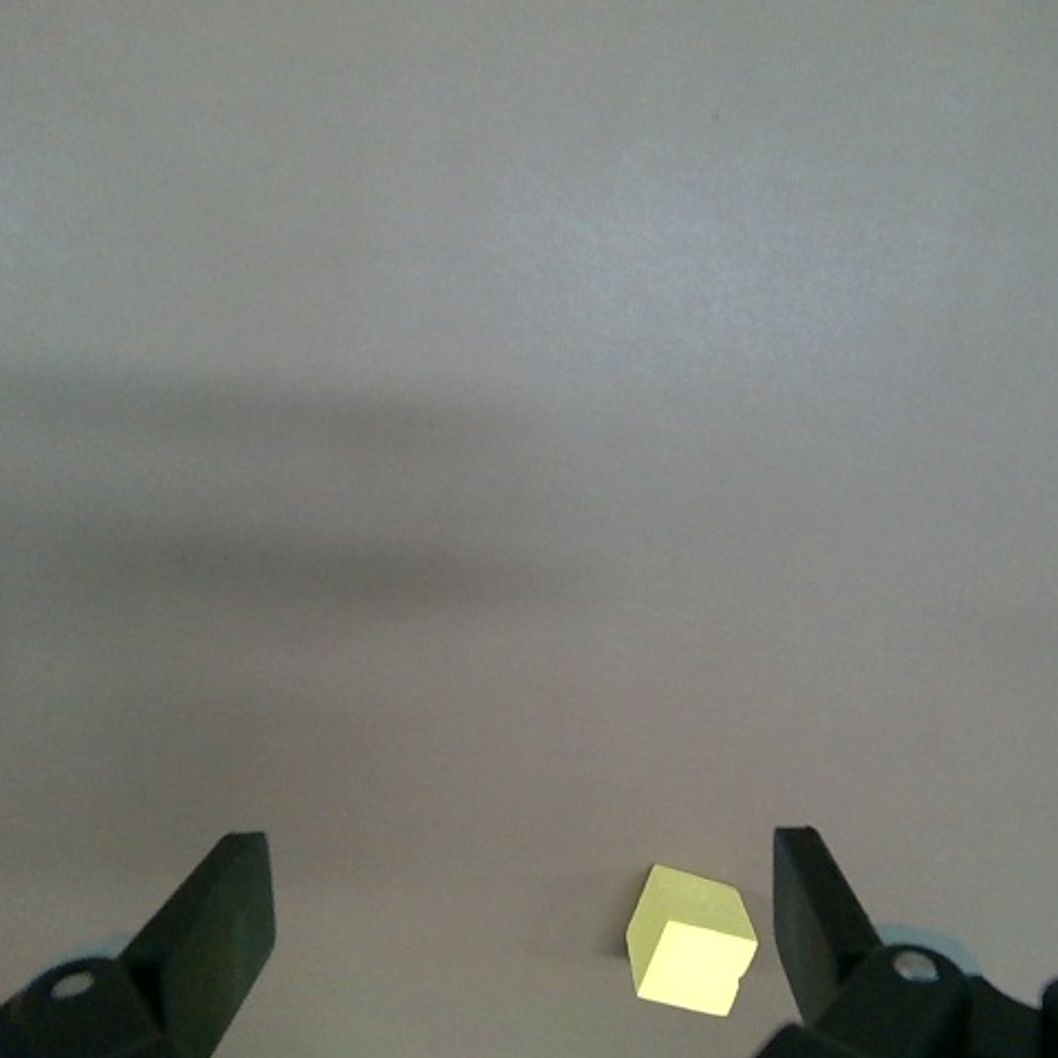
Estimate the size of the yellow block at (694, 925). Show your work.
True size: about 8.1 cm
Edge pixels: (671, 1006), (709, 879)
Apparent size = sqrt((709 - 671)^2 + (1006 - 879)^2) = 133 px
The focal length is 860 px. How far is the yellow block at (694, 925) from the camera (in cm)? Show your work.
Depth = focal length * true size / apparent size = 860 * 8.1 / 133 = 52.4 cm
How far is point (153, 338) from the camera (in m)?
0.482
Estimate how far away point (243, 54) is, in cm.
45.2
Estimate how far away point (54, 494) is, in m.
0.499
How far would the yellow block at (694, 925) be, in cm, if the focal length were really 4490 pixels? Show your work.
Depth = focal length * true size / apparent size = 4490 * 8.1 / 133 = 273.5 cm
